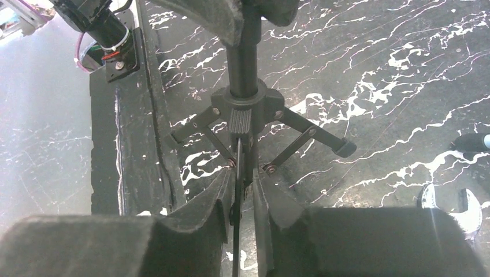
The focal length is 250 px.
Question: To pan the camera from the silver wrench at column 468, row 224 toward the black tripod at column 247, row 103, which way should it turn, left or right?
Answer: left

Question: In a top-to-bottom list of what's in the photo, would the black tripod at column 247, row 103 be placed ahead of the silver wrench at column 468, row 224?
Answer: yes

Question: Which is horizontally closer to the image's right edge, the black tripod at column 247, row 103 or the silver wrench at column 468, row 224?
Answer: the silver wrench

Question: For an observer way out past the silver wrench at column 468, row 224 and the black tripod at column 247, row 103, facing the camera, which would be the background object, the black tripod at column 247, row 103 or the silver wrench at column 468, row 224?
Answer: the silver wrench

